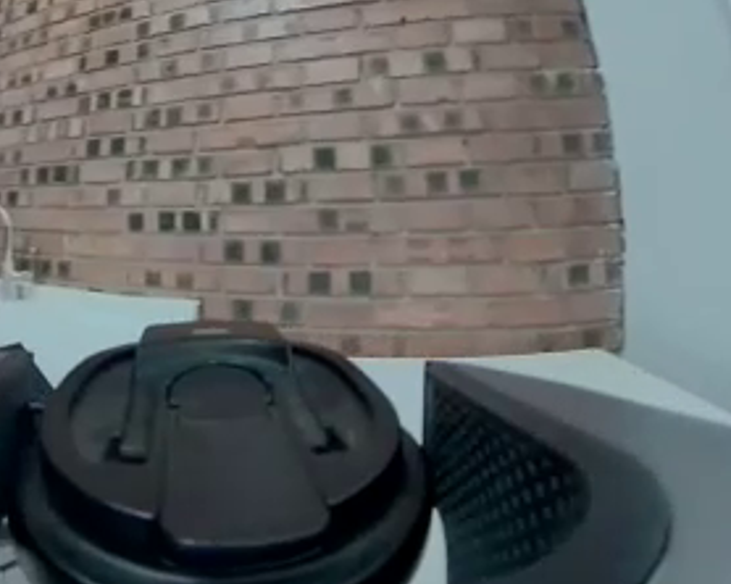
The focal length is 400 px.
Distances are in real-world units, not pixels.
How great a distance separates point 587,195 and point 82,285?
109.0 centimetres

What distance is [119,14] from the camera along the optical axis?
67.8 centimetres

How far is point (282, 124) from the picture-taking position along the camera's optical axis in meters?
0.730

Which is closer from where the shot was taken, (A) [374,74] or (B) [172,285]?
(A) [374,74]

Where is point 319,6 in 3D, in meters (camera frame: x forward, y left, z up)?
(0.690, 0.061, 0.581)

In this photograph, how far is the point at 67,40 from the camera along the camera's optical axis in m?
0.686

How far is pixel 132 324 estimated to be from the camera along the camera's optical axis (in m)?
0.709

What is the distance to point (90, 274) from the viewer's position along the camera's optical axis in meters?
0.784

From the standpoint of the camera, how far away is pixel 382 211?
0.757 meters

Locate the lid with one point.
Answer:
(224, 443)

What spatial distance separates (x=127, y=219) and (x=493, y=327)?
0.780 m

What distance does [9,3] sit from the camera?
65.5 centimetres

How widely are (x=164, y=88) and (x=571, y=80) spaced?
862mm

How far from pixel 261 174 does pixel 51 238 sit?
1.882 ft

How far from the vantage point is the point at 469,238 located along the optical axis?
2.507 feet

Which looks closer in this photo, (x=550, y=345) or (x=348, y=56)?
(x=348, y=56)

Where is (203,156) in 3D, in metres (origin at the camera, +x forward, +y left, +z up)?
(0.739, 0.325, 0.272)
